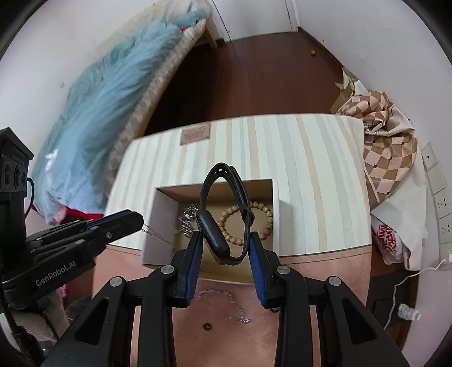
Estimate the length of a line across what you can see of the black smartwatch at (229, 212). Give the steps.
Physical span ~ 4.0 cm
Opposite edges: (197, 224), (250, 206)
Span in pixels = sqrt((250 - 197)**2 + (224 - 206)**2) = 56 px
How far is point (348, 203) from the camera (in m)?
0.214
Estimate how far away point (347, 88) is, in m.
0.524
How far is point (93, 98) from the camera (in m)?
0.522
